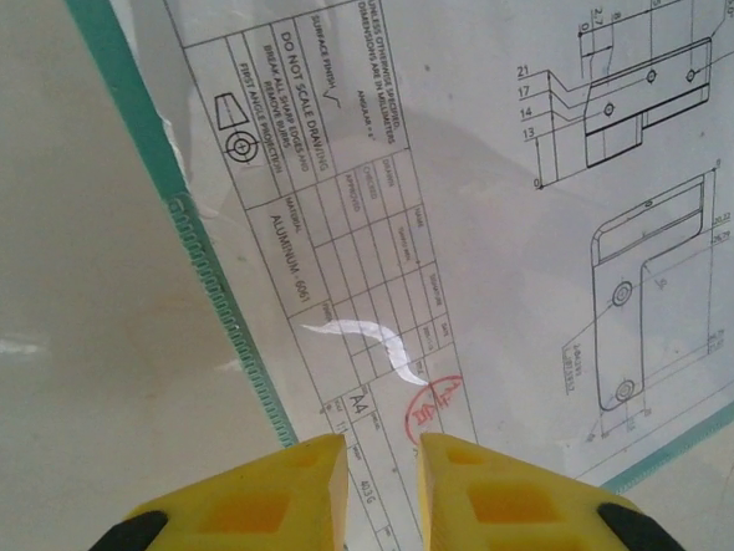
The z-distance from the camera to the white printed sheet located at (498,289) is 13 centimeters.
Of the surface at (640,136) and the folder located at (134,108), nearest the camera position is the folder located at (134,108).
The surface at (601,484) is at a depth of 19 centimeters.
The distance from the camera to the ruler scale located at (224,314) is 10 centimeters.
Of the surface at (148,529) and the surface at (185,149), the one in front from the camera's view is the surface at (148,529).
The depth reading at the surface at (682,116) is 14 centimeters.
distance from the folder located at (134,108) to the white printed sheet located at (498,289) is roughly 10 centimeters
